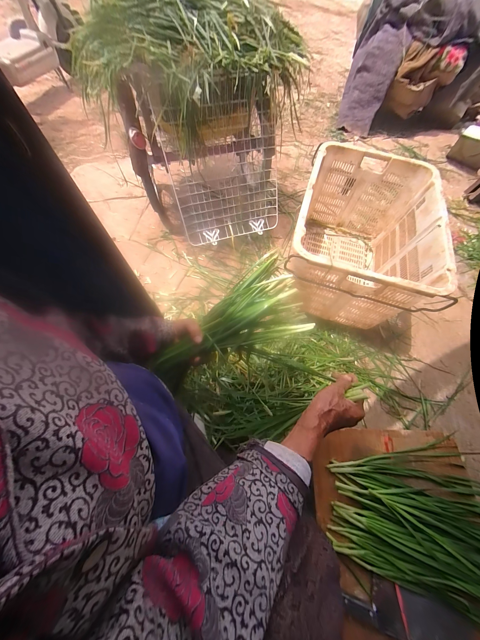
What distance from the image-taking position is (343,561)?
0.41 meters

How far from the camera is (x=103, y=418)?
0.684 feet

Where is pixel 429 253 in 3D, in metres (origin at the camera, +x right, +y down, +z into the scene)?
(0.670, -0.233, 0.754)

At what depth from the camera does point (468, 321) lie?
104.6 centimetres

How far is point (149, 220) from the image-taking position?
1.21 metres

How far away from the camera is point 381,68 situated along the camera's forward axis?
1.66 meters

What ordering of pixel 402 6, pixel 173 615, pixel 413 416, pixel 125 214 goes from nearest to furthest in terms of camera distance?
pixel 173 615, pixel 413 416, pixel 125 214, pixel 402 6

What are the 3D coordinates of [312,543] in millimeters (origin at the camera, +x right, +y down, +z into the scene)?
(109, 337, 322)

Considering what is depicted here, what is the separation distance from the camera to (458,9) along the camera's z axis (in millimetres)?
1416

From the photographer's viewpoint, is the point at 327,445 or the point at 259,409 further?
the point at 259,409

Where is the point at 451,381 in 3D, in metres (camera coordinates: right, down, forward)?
(0.901, 0.262, 0.907)

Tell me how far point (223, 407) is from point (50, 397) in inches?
21.58

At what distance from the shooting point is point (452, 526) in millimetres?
433

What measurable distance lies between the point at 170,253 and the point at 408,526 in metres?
1.24

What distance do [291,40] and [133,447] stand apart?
1.31m

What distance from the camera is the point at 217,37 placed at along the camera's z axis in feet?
2.27

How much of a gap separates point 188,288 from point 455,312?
1331 millimetres

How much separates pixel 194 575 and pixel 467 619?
558 millimetres

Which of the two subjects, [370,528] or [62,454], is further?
[370,528]

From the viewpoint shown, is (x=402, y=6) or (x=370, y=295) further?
(x=402, y=6)

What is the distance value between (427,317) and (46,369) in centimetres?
136.9

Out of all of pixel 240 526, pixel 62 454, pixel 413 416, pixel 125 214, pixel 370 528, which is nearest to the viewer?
pixel 62 454

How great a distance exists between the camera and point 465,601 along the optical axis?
385 mm
